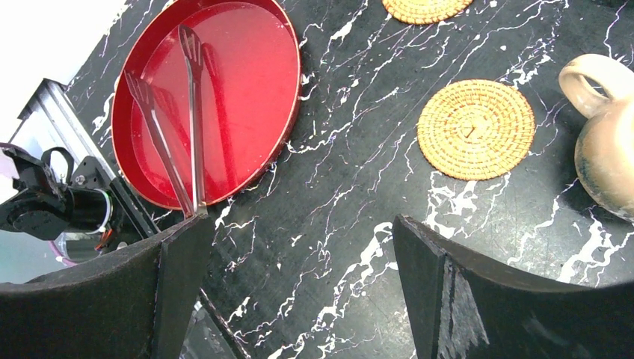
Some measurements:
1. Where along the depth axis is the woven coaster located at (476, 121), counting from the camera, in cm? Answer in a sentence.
That's 30.0 centimetres.
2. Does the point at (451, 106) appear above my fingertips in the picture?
Yes.
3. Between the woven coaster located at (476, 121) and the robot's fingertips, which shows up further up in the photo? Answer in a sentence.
The woven coaster located at (476, 121) is further up in the photo.
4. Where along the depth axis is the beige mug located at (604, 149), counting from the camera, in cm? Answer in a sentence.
That's 20.5 centimetres.
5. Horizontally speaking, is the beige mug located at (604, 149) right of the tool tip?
yes
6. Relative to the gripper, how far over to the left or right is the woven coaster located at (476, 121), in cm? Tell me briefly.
For the woven coaster located at (476, 121): 15.8 centimetres right.
